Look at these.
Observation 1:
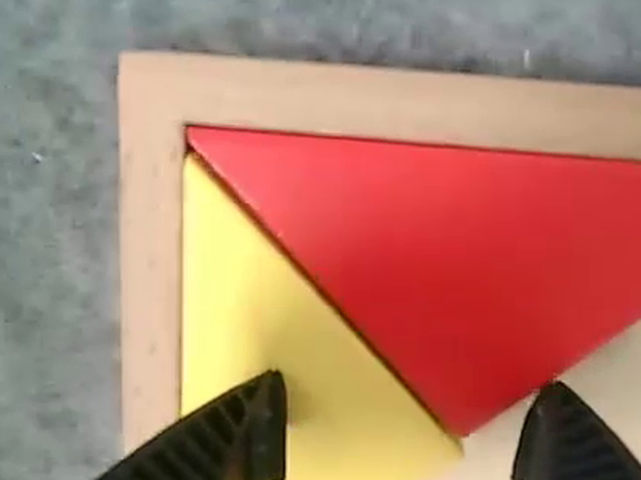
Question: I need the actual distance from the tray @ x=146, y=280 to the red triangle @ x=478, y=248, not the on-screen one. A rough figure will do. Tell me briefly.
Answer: They're about 5 cm apart.

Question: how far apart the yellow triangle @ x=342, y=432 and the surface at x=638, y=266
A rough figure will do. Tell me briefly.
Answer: Just about 6 cm.

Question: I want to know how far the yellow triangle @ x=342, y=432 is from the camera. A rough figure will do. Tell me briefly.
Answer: Its depth is about 13 cm.

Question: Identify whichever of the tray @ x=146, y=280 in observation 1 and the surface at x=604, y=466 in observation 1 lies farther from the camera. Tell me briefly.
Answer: The tray @ x=146, y=280 in observation 1 is more distant.

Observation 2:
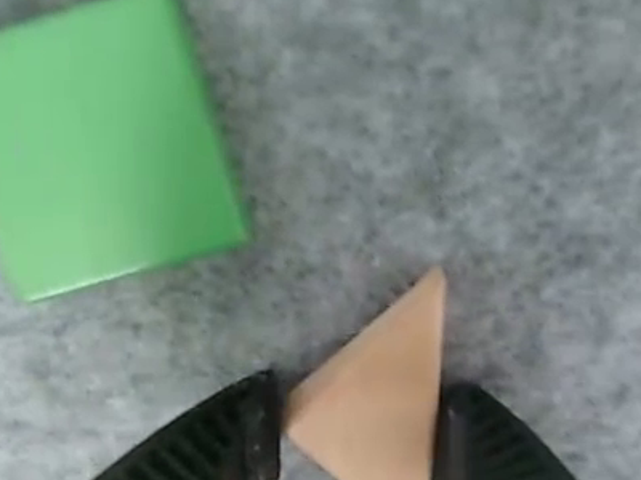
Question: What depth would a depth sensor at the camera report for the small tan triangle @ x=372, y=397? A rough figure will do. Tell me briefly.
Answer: The small tan triangle @ x=372, y=397 sits about 11 cm away.

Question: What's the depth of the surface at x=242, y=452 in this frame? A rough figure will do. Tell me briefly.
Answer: 11 cm, roughly.

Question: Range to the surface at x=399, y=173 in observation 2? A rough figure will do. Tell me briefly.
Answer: Somewhere near 11 cm.

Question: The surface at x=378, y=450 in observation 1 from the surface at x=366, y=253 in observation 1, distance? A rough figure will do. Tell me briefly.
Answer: approx 4 cm

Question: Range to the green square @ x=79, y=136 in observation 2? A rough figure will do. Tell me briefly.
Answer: Looks like 10 cm.

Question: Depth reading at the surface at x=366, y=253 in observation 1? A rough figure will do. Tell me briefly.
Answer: Maybe 12 cm.

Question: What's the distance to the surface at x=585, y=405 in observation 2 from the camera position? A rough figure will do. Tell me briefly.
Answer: 12 cm.

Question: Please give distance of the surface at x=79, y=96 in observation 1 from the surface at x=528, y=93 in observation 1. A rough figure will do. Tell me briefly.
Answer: Around 7 cm.

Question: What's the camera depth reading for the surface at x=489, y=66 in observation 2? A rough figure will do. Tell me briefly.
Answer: About 10 cm from the camera.

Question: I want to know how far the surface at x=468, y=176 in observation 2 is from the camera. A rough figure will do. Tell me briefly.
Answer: Around 11 cm.

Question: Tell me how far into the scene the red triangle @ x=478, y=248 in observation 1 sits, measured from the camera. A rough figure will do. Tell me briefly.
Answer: 12 cm.

